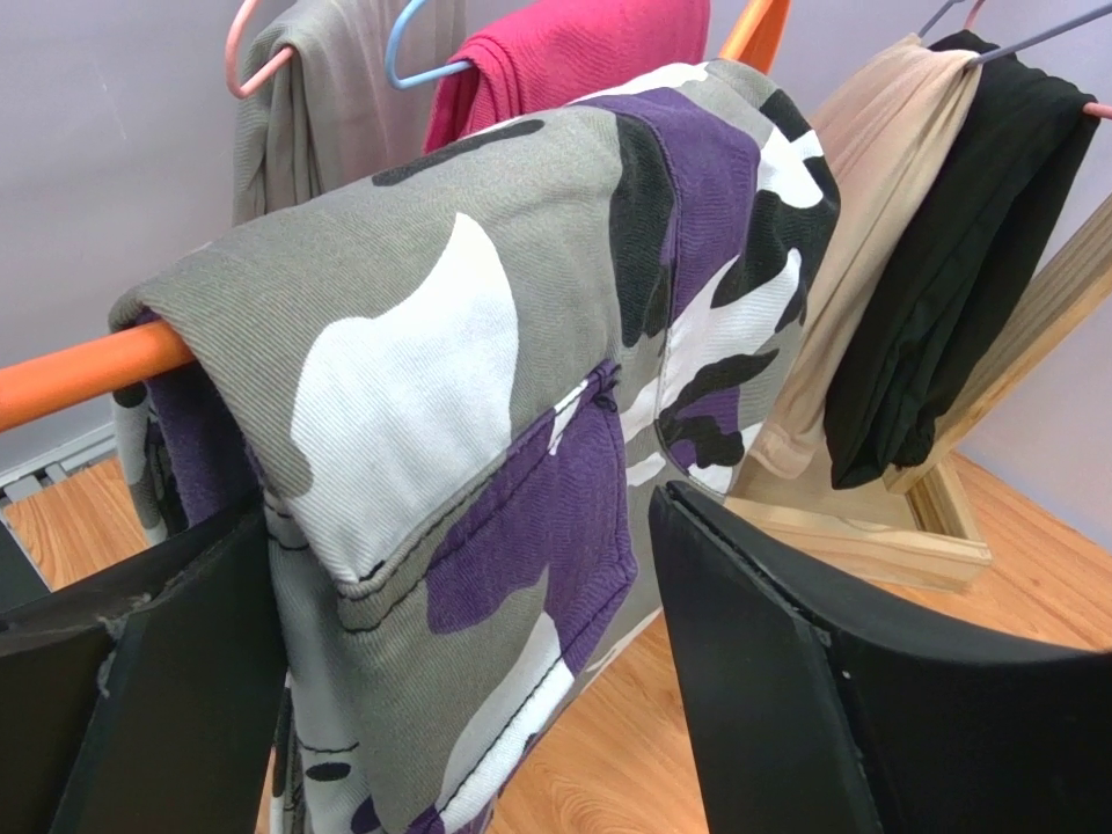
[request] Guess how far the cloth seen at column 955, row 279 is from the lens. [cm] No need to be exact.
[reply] 41
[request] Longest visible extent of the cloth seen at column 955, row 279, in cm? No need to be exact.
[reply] 26
